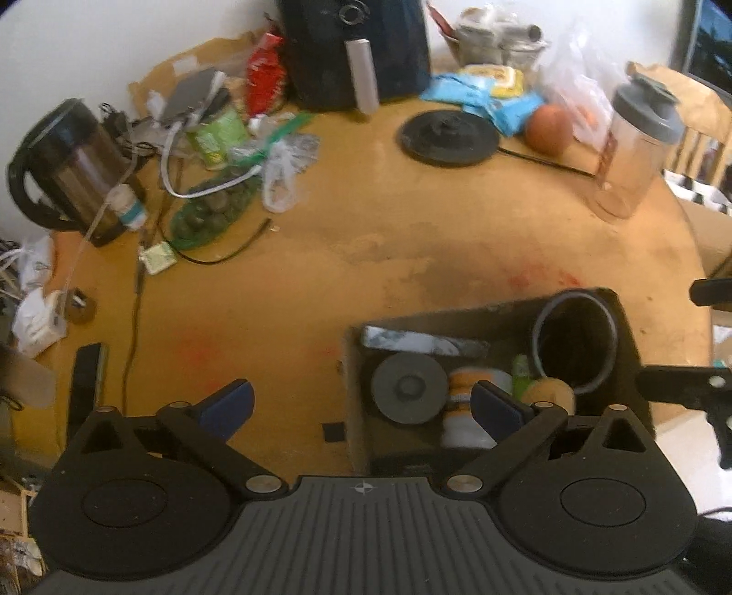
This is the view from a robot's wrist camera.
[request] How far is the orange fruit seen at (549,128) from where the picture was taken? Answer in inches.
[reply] About 15.3 in.
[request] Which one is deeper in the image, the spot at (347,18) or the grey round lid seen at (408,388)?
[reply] The more distant is the spot at (347,18).
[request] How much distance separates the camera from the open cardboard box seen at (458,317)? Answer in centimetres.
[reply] Somewhere near 25.5 cm.
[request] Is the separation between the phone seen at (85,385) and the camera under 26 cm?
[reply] no
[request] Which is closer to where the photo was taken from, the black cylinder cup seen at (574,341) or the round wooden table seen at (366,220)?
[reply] The black cylinder cup, by the look of it.
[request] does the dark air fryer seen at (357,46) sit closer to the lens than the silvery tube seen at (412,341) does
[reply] no
